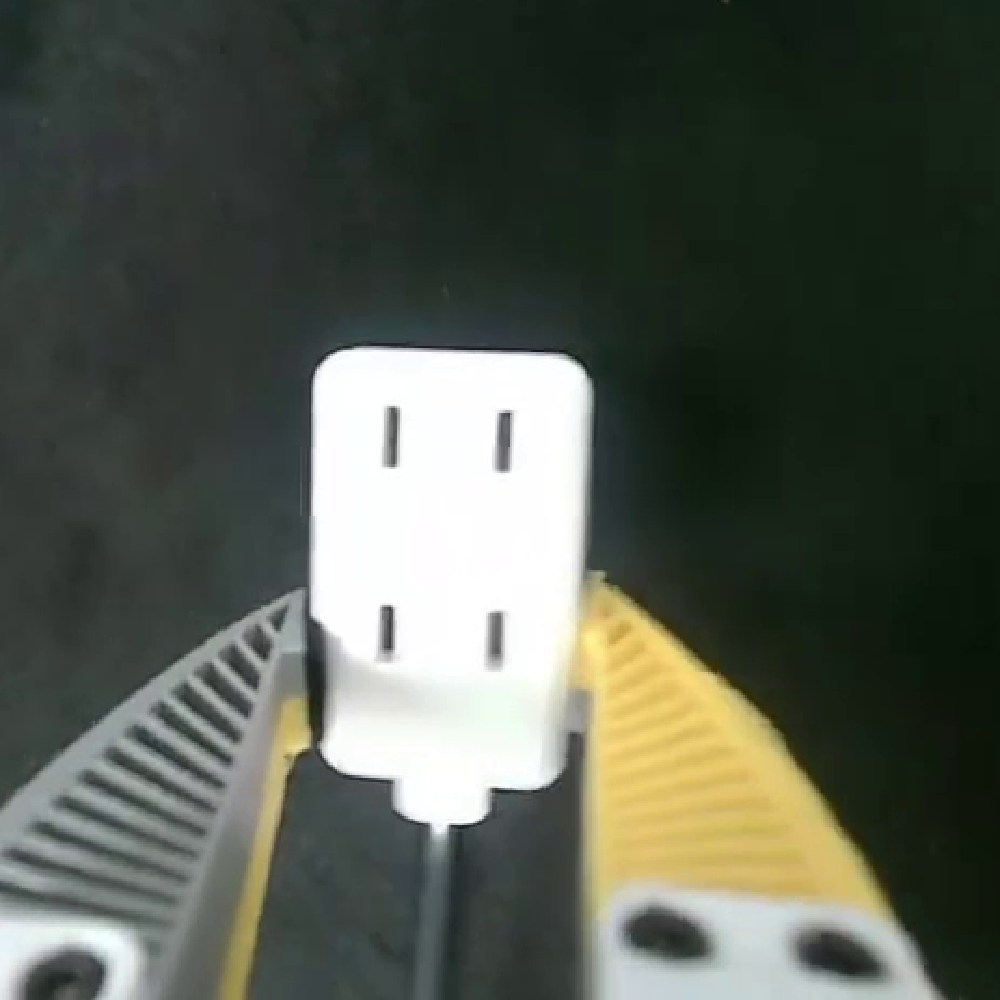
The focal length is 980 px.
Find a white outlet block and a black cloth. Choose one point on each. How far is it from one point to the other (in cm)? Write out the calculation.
White outlet block: at (452, 454), depth ≈ 11.3 cm
Black cloth: at (791, 199), depth ≈ 13.1 cm
Gap across the image ≈ 5.8 cm
Depth gap = 13.1 - 11.3 = 1.8 cm
Distance = sqrt(gap across the image^2 + depth gap^2) = sqrt(5.8^2 + 1.8^2) = 6.1 cm
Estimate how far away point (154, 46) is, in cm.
13.6
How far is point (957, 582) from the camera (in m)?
0.139
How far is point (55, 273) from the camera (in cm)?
14.3
